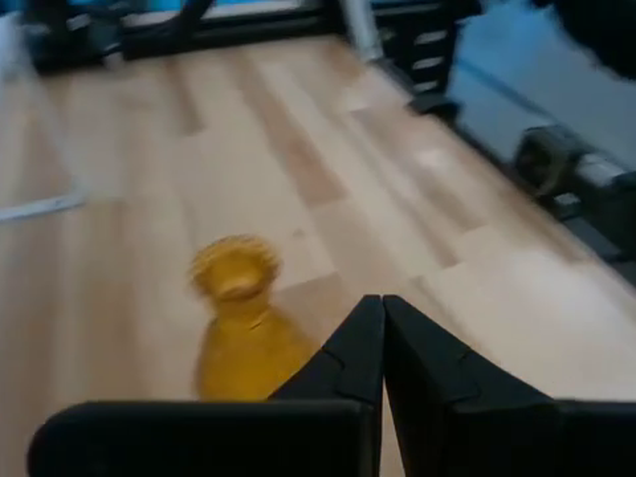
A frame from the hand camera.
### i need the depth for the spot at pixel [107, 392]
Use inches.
9.9 inches

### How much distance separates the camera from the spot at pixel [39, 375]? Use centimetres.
26.2 centimetres

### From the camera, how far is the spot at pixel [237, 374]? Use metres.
0.223 metres

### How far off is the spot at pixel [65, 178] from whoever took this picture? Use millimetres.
408 millimetres

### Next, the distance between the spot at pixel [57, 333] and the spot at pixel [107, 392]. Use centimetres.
6.3 centimetres

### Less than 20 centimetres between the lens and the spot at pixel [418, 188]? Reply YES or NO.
NO

